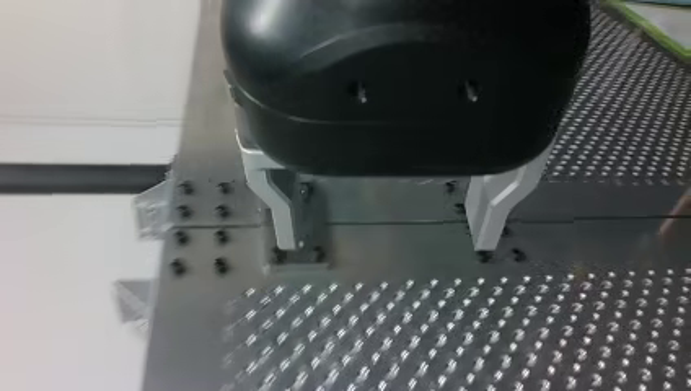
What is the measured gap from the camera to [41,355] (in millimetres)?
317

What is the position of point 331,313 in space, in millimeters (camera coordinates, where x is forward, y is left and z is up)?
(349, 14, -72)

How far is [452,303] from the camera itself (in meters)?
0.371

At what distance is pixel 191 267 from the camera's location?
36.3cm

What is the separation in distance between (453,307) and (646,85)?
1.918ft

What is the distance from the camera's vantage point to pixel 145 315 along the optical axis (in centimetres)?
34.3

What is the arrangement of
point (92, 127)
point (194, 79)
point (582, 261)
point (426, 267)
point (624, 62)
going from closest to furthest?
point (426, 267)
point (582, 261)
point (92, 127)
point (194, 79)
point (624, 62)

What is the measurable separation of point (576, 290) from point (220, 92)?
0.414 meters

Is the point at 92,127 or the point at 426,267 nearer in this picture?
the point at 426,267

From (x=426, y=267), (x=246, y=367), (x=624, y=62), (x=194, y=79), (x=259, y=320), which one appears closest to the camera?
(x=246, y=367)

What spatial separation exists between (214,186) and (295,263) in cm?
11.5

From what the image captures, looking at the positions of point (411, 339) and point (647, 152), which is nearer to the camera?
point (411, 339)

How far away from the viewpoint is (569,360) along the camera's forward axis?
34.7 cm

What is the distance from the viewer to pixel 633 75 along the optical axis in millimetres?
763

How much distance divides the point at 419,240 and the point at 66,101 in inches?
16.89

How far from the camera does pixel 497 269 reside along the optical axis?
1.332 ft

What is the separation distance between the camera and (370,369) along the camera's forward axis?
32.0 cm

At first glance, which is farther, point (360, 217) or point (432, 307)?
point (360, 217)

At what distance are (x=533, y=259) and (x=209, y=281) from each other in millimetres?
264

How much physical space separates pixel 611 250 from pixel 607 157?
0.549ft

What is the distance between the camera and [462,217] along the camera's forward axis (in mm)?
449

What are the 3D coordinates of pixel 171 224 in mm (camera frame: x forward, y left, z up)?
(393, 142, -10)

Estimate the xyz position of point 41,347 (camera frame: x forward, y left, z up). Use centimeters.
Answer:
(32.1, 20.0, -8.9)
